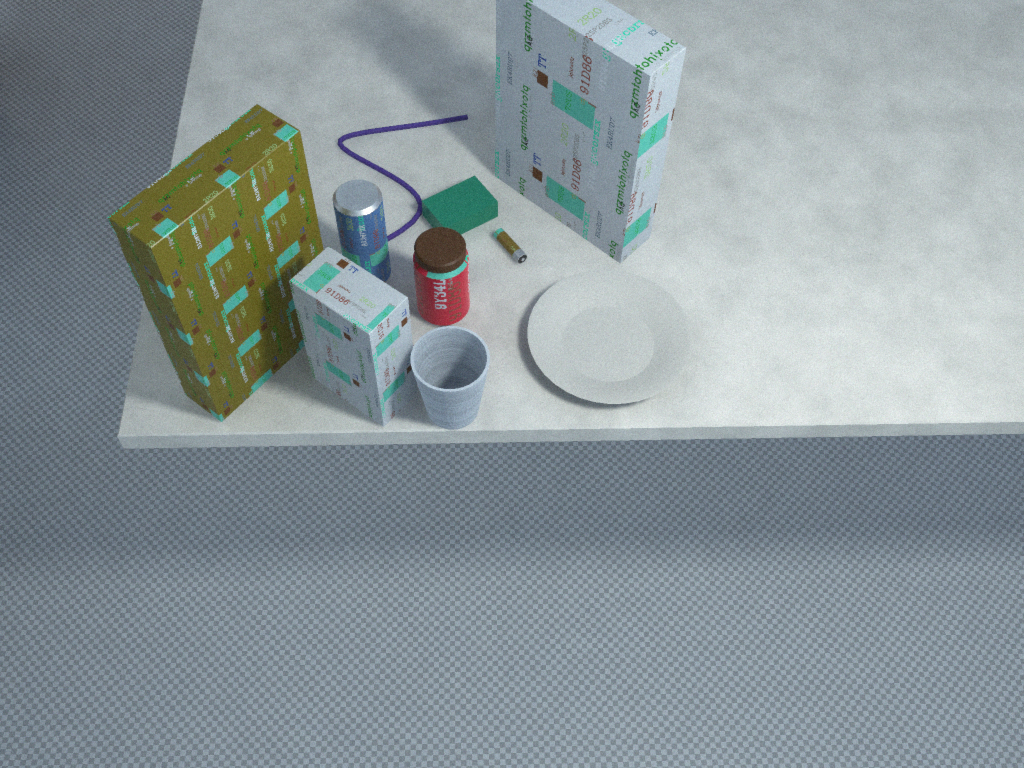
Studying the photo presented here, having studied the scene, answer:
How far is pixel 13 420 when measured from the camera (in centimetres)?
211.2

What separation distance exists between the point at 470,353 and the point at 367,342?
141 mm

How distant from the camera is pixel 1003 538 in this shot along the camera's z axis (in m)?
2.012

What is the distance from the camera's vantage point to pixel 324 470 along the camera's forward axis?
206.4 centimetres

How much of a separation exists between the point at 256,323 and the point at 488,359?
242 millimetres

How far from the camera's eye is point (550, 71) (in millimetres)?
1146

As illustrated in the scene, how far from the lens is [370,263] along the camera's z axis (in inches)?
47.77

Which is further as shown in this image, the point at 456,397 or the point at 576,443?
the point at 576,443

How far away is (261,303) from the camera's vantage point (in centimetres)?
109.4

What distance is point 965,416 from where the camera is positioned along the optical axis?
1176 mm

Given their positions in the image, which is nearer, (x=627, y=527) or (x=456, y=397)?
(x=456, y=397)

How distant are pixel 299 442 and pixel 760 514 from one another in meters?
1.125

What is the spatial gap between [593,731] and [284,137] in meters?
1.201

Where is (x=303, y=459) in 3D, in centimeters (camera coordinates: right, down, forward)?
(-40.2, 14.5, 207.7)

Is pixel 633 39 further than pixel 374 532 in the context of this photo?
No

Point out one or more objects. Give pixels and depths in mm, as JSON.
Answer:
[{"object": "block", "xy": [461, 206], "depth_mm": 1293}, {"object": "can", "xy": [362, 226], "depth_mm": 1160}]

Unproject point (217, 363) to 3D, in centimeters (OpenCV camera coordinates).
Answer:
(-29.7, -2.1, 108.7)

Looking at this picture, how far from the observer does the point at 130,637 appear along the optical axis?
6.165 feet
